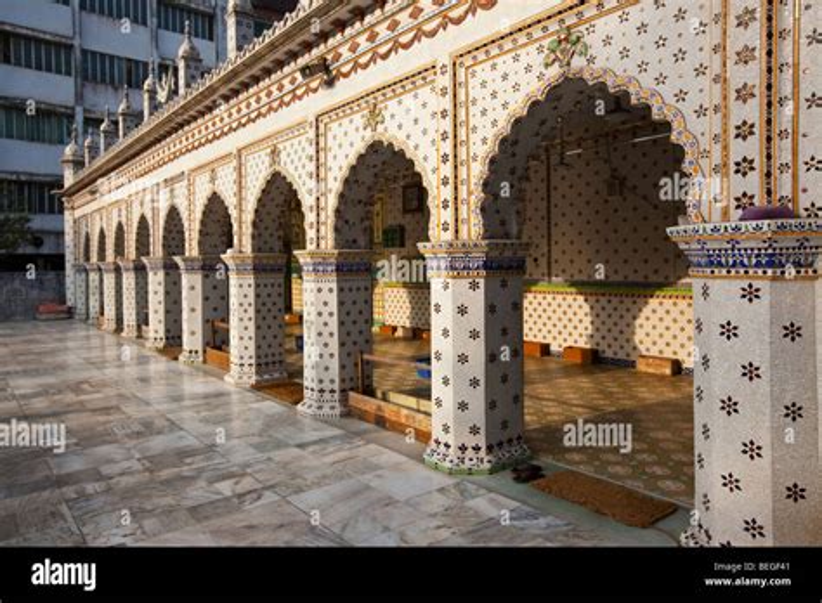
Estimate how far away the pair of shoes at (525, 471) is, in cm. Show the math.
Edge pixels: (511, 475), (543, 469)
True size: about 28.6 cm
Size in pixels = sqrt((543 - 511)^2 + (475 - 469)^2) = 33 px
Focal length: about 610 px
Depth = focal length * true size / size in pixels = 610 * 28.6 / 33 = 528.7 cm
